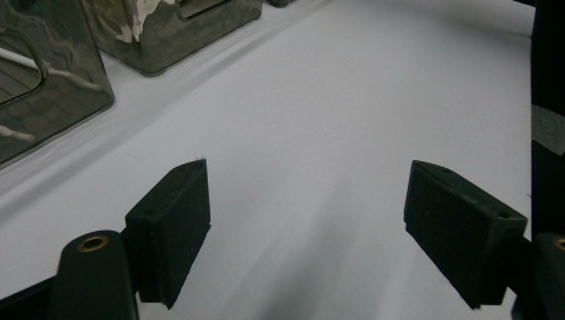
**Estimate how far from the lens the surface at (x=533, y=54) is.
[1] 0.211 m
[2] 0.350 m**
[2]

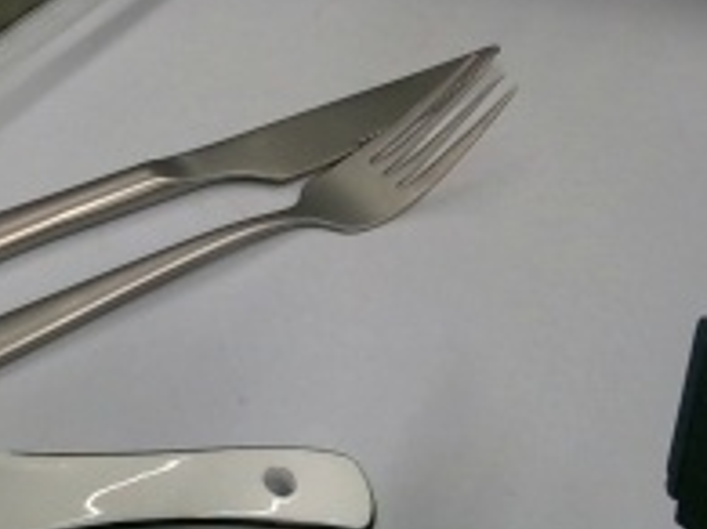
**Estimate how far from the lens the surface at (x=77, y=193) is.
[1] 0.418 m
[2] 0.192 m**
[2]

